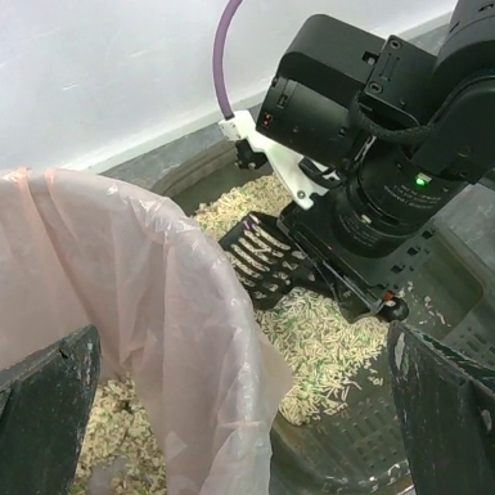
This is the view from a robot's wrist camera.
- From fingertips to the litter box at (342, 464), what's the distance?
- About 256 mm.
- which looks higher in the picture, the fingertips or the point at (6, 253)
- The point at (6, 253).
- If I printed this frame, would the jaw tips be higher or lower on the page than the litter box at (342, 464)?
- Higher.
